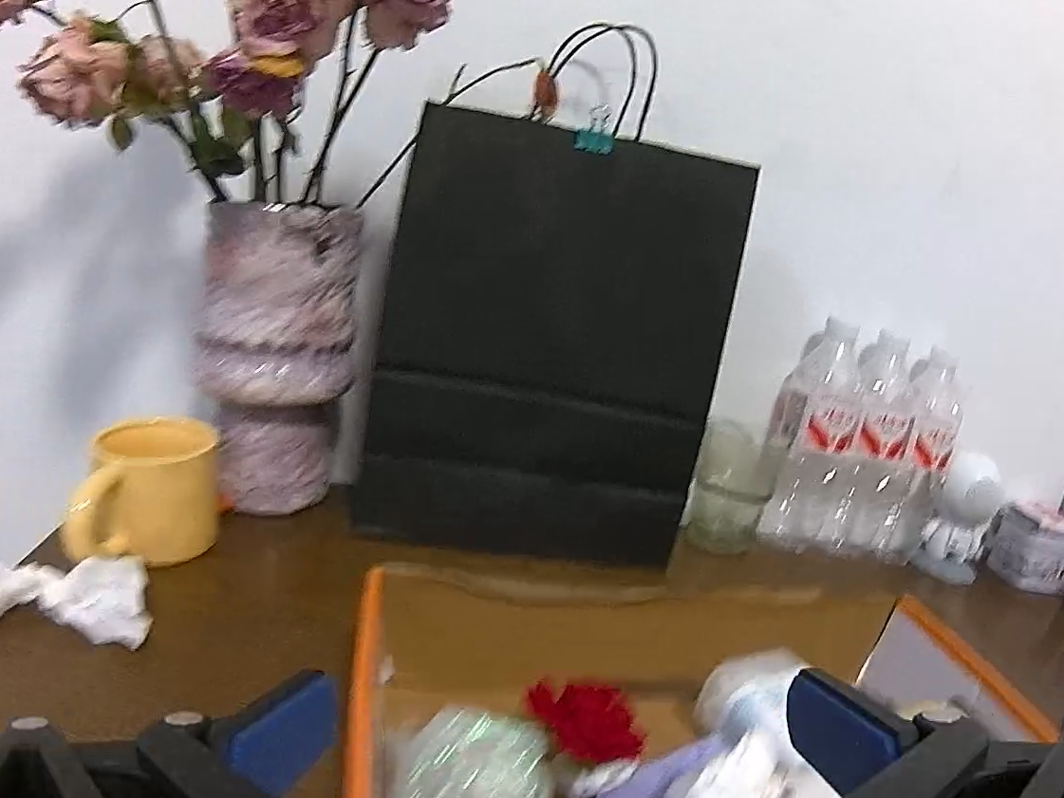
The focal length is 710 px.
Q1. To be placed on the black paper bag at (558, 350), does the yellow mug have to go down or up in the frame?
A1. up

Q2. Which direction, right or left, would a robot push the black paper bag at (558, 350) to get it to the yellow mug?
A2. left

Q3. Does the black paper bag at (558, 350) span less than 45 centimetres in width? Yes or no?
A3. yes

